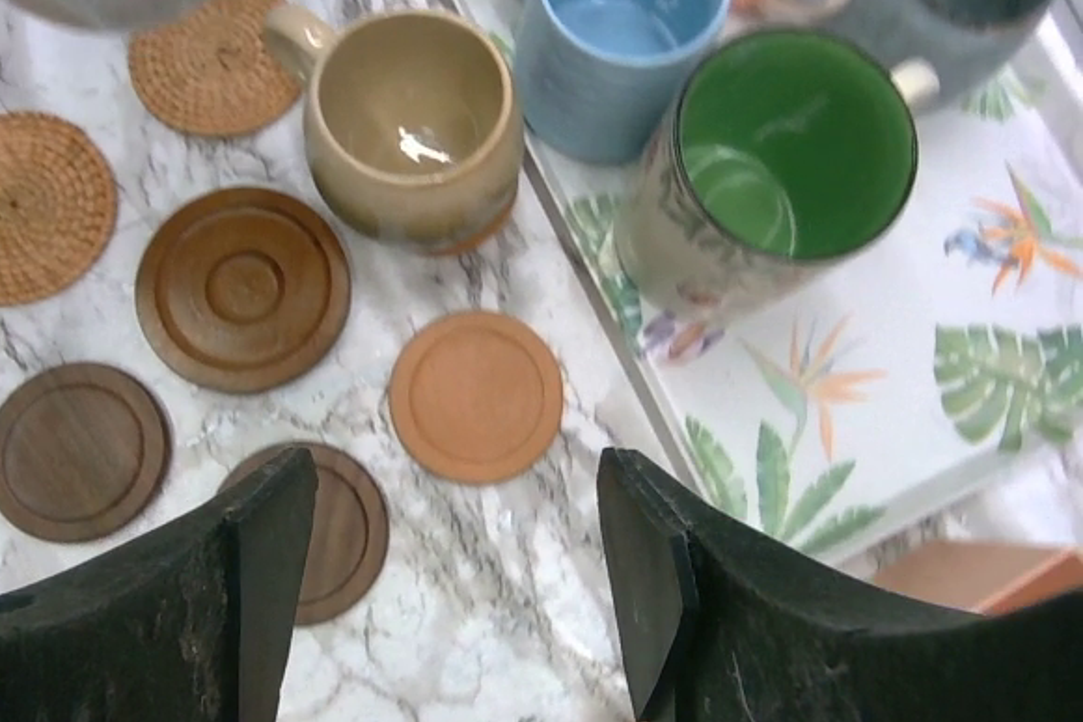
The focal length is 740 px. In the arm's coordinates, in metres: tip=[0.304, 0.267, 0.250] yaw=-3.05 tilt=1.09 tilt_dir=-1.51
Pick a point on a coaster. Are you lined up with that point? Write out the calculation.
Coaster: pixel (12, 200)
Spot straight below the gripper: (442, 500)
Error right in the image ≈ -0.228 m
Error up in the image ≈ 0.156 m
Image right, in the arm's axes = (cos(yaw), sin(yaw)) = (cos(-3.05), sin(-3.05)) = (-0.996, -0.091)
Image up, in the arm's axes = (-sin(yaw), cos(yaw)) = (0.091, -0.996)
Move = error right × image right + error up × image up = -0.228 × (-0.996, -0.091) + 0.156 × (0.091, -0.996) = (0.241, -0.135) m
New position = tip + move = (0.304, 0.267) + (0.241, -0.135) = (0.545, 0.132) m
Distance to move = √(0.241² + (-0.135)²) = 0.276 m
Lined up (within 0.02 m)? 0.276 ≥ 0.02, so no
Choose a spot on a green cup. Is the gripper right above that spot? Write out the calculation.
Green cup: pixel (778, 170)
Spot straight below the gripper: (442, 500)
Error right in the image ≈ 0.178 m
Error up in the image ≈ 0.169 m
Image right, in the arm's axes = (cos(yaw), sin(yaw)) = (cos(-3.05), sin(-3.05)) = (-0.996, -0.091)
Image up, in the arm's axes = (-sin(yaw), cos(yaw)) = (0.091, -0.996)
Move = error right × image right + error up × image up = 0.178 × (-0.996, -0.091) + 0.169 × (0.091, -0.996) = (-0.162, -0.185) m
New position = tip + move = (0.304, 0.267) + (-0.162, -0.185) = (0.142, 0.082) m
Distance to move = √((-0.162)² + (-0.185)²) = 0.246 m
Lined up (within 0.02 m)? 0.246 ≥ 0.02, so no
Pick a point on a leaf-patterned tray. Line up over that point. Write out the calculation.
Leaf-patterned tray: pixel (828, 418)
Spot straight below the gripper: (442, 500)
Error right in the image ≈ 0.206 m
Error up in the image ≈ 0.040 m
Image right, in the arm's axes = (cos(yaw), sin(yaw)) = (cos(-3.05), sin(-3.05)) = (-0.996, -0.091)
Image up, in the arm's axes = (-sin(yaw), cos(yaw)) = (0.091, -0.996)
Move = error right × image right + error up × image up = 0.206 × (-0.996, -0.091) + 0.040 × (0.091, -0.996) = (-0.202, -0.059) m
New position = tip + move = (0.304, 0.267) + (-0.202, -0.059) = (0.102, 0.208) m
Distance to move = √((-0.202)² + (-0.059)²) = 0.210 m
Already lined up (within 0.02 m)? 0.210 ≥ 0.02, so no
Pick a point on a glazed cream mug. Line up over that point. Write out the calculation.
Glazed cream mug: pixel (414, 125)
Spot straight below the gripper: (442, 500)
Error right in the image ≈ -0.014 m
Error up in the image ≈ 0.193 m
Image right, in the arm's axes = (cos(yaw), sin(yaw)) = (cos(-3.05), sin(-3.05)) = (-0.996, -0.091)
Image up, in the arm's axes = (-sin(yaw), cos(yaw)) = (0.091, -0.996)
Move = error right × image right + error up × image up = -0.014 × (-0.996, -0.091) + 0.193 × (0.091, -0.996) = (0.032, -0.191) m
New position = tip + move = (0.304, 0.267) + (0.032, -0.191) = (0.336, 0.076) m
Distance to move = √(0.032² + (-0.191)²) = 0.194 m
Already lined up (within 0.02 m)? 0.194 ≥ 0.02, so no
